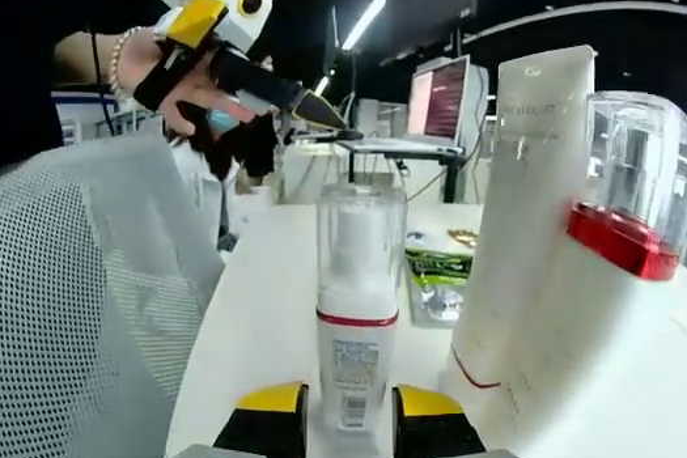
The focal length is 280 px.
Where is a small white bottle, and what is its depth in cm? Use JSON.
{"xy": [376, 246], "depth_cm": 8.5}
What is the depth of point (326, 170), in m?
1.797
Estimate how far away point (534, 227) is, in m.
0.085
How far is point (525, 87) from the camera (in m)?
0.081
